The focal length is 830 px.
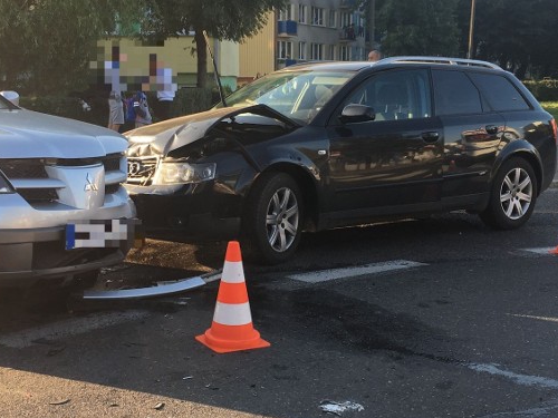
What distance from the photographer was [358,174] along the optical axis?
7.47 metres

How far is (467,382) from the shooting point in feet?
14.2

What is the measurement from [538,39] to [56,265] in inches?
2998

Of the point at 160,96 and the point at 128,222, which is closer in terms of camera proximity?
the point at 128,222

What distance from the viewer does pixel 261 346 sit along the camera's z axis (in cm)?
483

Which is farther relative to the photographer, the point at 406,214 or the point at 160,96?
the point at 160,96

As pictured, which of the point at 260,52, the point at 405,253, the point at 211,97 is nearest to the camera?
the point at 405,253

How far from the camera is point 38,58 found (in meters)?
16.9

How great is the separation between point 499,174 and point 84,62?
9.43 m

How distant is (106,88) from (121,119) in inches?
38.0

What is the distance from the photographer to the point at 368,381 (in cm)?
429

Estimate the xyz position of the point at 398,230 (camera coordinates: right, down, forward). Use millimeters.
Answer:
(1288, 231, 9163)

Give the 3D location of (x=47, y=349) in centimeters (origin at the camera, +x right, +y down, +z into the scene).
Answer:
(-131, 80, 462)

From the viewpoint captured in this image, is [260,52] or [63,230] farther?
[260,52]

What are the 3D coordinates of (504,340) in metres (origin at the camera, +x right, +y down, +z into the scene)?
(1.35, 0.79, 5.12)

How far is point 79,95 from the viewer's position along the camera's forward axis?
18.8 m

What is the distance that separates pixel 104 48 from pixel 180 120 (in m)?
5.94

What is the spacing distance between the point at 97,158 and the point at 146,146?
1901mm

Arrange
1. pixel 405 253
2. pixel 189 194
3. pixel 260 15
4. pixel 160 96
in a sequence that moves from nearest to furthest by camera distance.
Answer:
1. pixel 189 194
2. pixel 405 253
3. pixel 160 96
4. pixel 260 15

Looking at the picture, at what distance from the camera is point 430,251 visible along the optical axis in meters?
7.99

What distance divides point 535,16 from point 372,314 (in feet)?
243

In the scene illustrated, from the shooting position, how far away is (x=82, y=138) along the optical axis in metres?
4.95

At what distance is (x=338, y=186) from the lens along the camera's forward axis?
7.33 m
